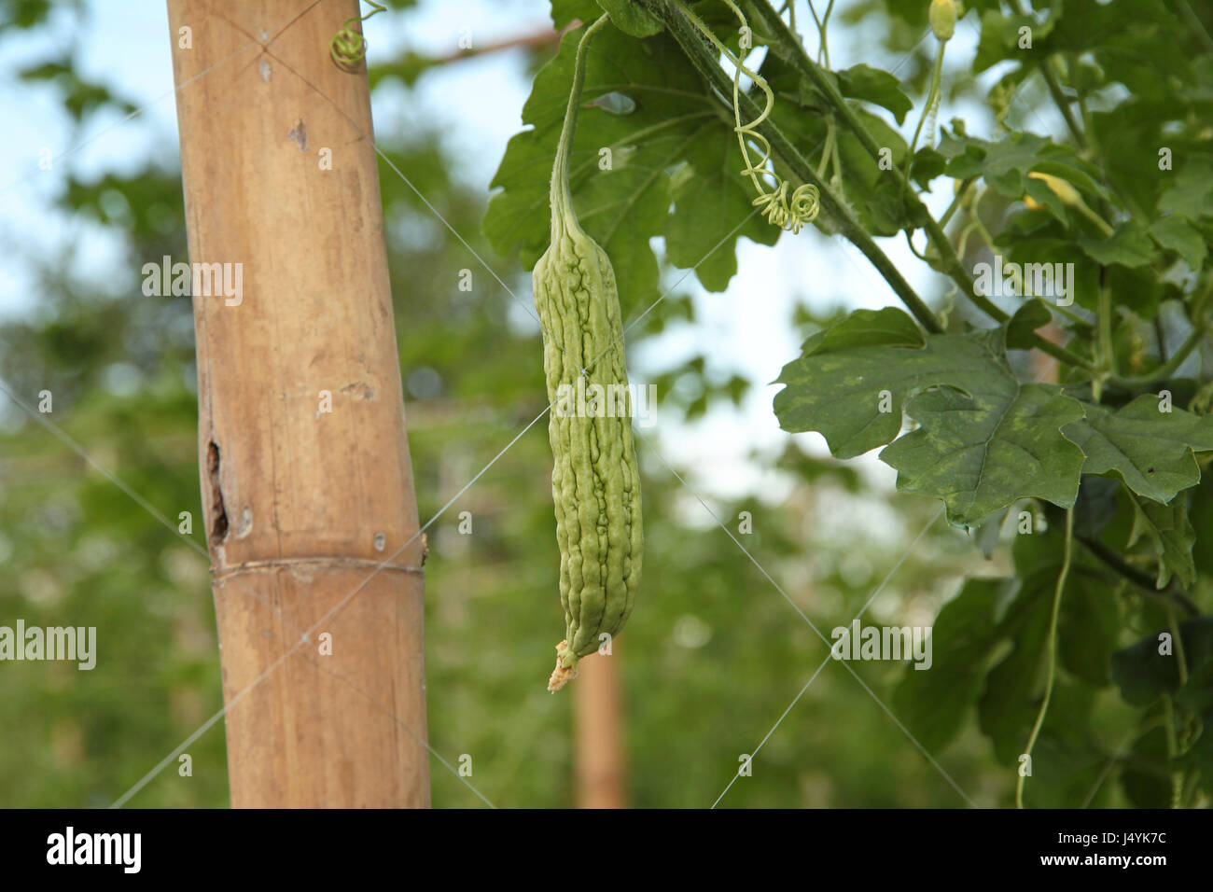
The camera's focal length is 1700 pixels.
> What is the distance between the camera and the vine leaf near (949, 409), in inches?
Close to 26.7 in.
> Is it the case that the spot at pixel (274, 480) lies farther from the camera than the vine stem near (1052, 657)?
No.
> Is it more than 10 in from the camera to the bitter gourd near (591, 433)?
Yes.
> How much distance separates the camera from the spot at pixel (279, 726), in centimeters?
Somewhere near 62.1 cm.
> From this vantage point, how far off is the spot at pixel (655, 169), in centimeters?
78.8 cm.
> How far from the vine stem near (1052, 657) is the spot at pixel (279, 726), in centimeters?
Best guess: 36.4 cm.
